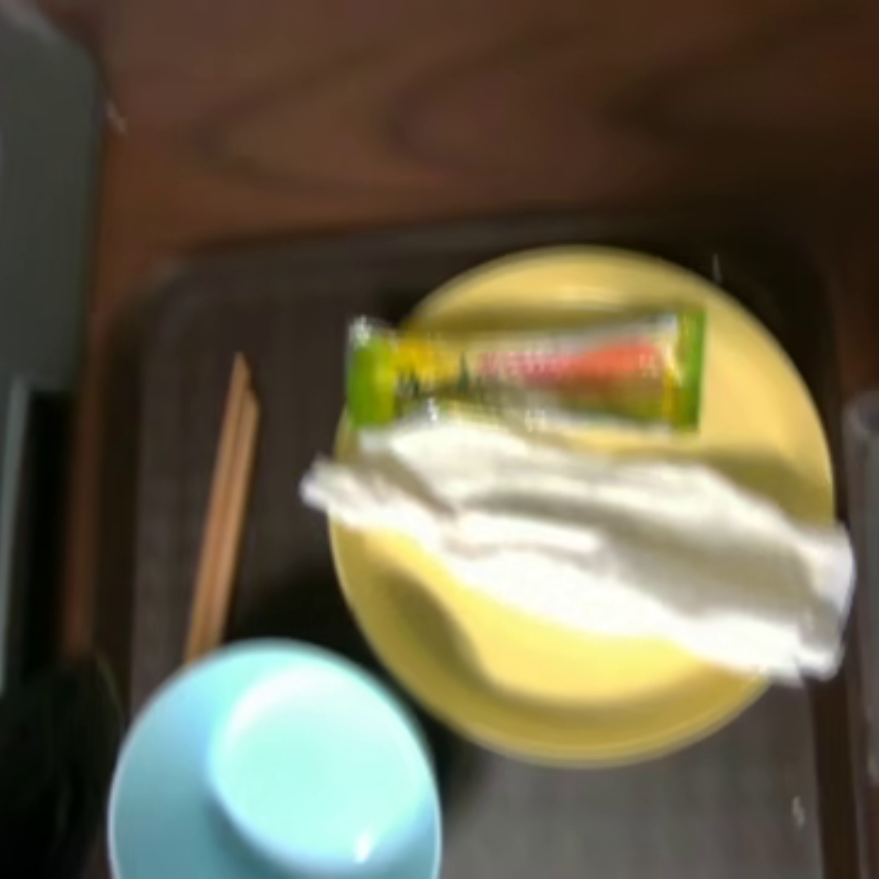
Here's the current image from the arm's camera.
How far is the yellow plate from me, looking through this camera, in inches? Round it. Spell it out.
Twelve inches.
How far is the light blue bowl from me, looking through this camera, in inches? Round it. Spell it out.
Twelve inches.
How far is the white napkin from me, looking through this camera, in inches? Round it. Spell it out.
Eleven inches.
